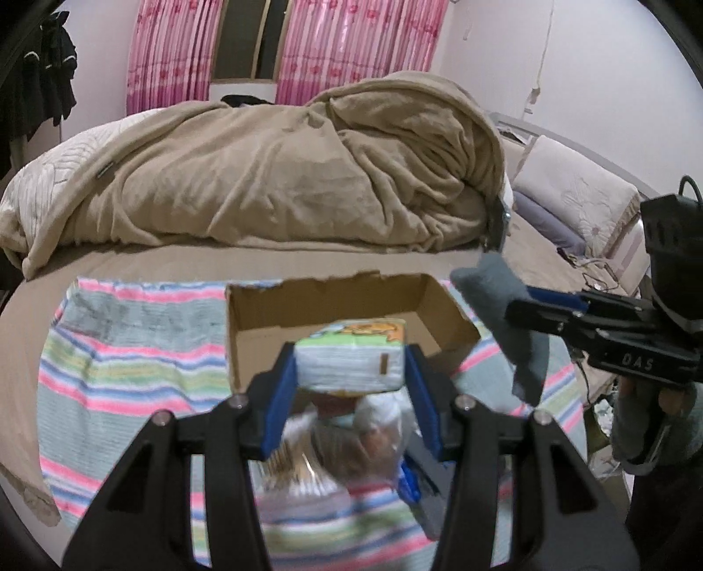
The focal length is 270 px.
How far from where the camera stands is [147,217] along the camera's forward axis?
1.223 feet

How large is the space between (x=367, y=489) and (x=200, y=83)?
2.926 metres

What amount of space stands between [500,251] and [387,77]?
1.494 feet

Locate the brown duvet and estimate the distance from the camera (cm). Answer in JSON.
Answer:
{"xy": [272, 175], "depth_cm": 43.5}

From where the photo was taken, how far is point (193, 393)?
22.8cm

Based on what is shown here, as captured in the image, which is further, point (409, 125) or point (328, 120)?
point (328, 120)

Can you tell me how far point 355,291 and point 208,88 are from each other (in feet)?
9.092

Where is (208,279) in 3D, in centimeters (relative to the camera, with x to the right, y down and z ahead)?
(-22.4, -0.8, 38.8)

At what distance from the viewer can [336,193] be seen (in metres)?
0.473

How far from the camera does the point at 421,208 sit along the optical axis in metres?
0.563

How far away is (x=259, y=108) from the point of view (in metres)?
0.568

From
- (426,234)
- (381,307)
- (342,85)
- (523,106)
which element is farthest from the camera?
(342,85)

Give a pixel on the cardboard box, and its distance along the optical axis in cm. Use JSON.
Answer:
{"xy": [246, 316], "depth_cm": 28.4}

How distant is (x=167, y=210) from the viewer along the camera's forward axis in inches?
15.01

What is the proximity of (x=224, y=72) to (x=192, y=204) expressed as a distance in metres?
2.628

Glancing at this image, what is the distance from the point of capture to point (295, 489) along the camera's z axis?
0.478 ft

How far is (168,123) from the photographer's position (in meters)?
0.413

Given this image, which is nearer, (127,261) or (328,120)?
(127,261)

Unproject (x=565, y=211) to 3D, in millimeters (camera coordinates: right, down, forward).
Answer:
(1055, -357, 965)

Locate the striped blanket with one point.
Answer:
(110, 363)
